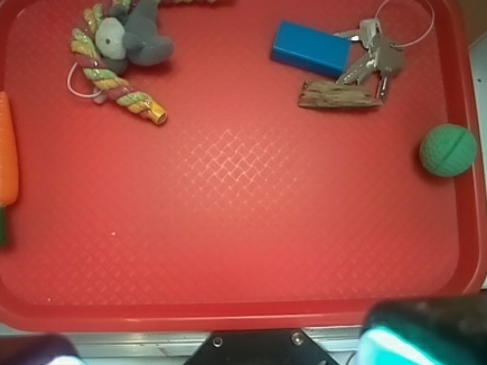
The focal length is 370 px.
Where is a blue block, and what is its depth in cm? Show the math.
Location: (310, 48)
Edge pixels: (274, 38), (348, 60)
Apparent size = √((348 - 274)² + (60 - 38)²) = 77 px
Real size ≈ 6.4 cm
Distance = focal length × real size / apparent size = 370 × 6.4 / 77 = 30.8 cm
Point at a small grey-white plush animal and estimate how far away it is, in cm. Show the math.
Location: (138, 31)
Edge pixels: (99, 50), (156, 26)
Apparent size = √((156 - 99)² + (50 - 26)²) = 62 px
Real size ≈ 5.0 cm
Distance = focal length × real size / apparent size = 370 × 5.0 / 62 = 29.8 cm
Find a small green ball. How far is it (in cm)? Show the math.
Location: (447, 150)
Edge pixels: (419, 150), (477, 150)
Apparent size = 477 - 419 = 58 px
Real size ≈ 4.5 cm
Distance = focal length × real size / apparent size = 370 × 4.5 / 58 = 28.7 cm
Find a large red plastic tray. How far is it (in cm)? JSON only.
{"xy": [224, 275], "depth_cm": 29.5}
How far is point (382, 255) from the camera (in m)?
0.299
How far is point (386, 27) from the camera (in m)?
0.315
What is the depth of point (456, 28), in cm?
30.4
